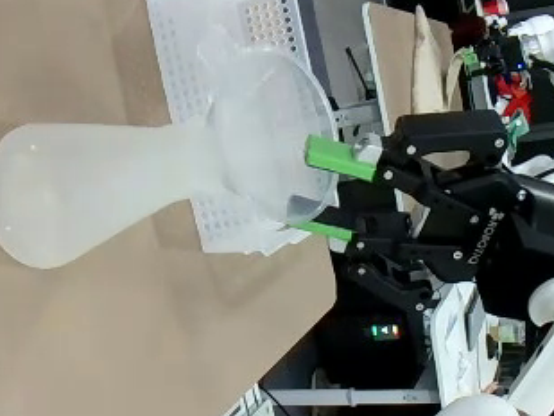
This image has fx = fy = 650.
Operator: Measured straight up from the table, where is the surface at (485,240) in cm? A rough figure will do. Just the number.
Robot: 30
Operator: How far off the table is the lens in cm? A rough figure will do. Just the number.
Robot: 37
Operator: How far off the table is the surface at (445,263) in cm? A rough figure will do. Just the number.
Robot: 28
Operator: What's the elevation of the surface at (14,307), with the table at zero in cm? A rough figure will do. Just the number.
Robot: 0
